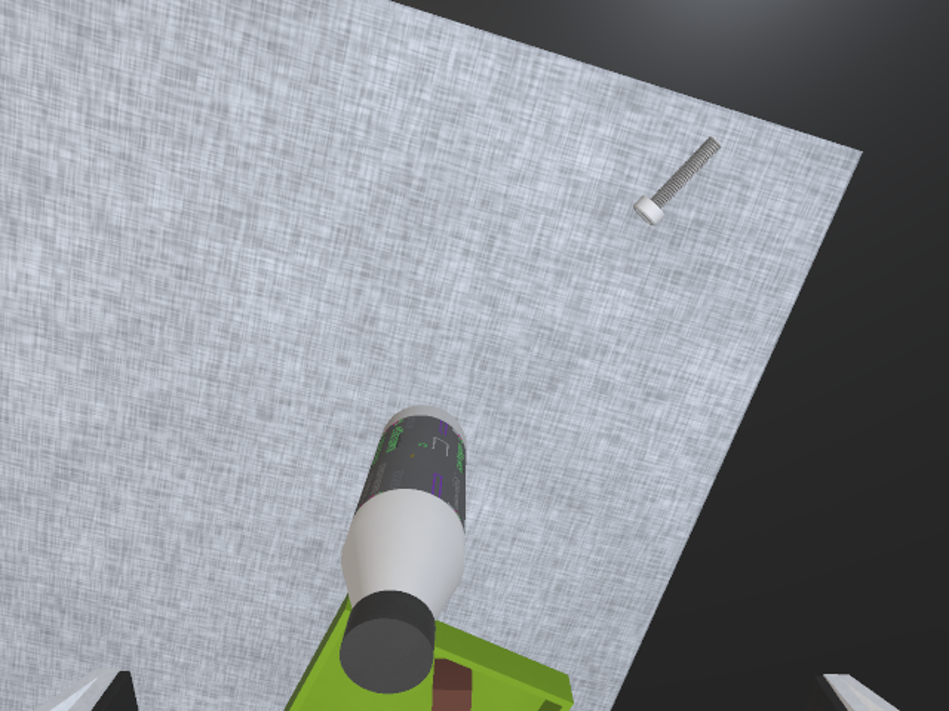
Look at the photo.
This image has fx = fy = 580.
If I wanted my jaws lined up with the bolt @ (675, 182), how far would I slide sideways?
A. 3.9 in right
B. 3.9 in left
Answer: A
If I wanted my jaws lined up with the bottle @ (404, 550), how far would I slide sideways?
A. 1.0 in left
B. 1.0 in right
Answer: A
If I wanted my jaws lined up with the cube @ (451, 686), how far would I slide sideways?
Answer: 0.6 in left
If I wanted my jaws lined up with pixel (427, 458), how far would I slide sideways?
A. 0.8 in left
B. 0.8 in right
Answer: A
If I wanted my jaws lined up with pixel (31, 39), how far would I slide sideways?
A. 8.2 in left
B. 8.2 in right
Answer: A
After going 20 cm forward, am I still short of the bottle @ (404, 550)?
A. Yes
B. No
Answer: B
